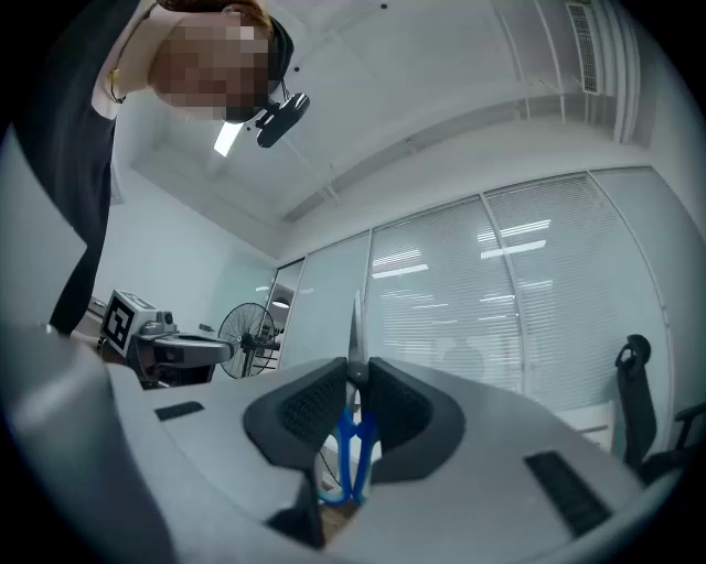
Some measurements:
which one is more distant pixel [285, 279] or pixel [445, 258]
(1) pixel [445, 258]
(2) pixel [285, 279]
(2) pixel [285, 279]
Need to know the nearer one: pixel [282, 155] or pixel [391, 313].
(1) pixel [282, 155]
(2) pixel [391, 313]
(2) pixel [391, 313]
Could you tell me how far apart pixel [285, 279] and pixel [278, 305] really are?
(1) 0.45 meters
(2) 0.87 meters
(1) 0.45 meters
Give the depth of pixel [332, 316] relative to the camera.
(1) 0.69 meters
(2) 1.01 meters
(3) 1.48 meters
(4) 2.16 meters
(3) 1.48 meters
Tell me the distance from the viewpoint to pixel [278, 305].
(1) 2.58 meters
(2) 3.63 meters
(1) 2.58 meters
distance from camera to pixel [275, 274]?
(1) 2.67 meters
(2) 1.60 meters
(1) 2.67 meters
